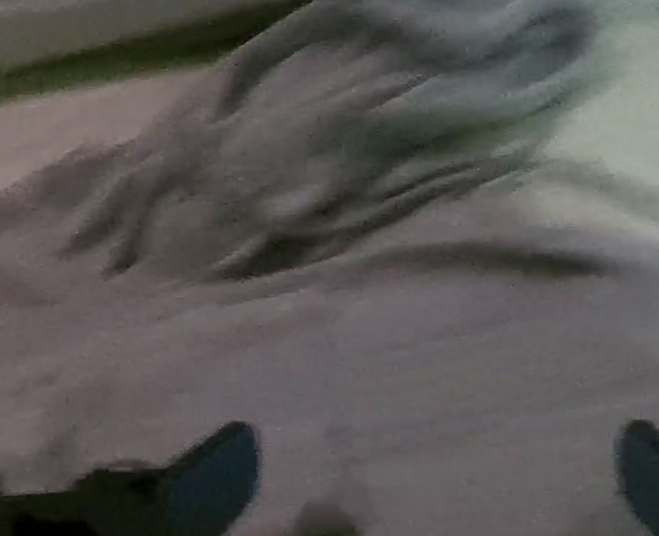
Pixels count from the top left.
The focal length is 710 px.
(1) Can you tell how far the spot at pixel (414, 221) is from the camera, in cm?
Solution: I'd estimate 28.0 cm.
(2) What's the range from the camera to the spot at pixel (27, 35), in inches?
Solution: Around 17.2 in.
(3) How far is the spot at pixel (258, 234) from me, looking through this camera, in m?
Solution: 0.276 m, roughly.
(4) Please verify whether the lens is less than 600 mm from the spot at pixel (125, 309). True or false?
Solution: true
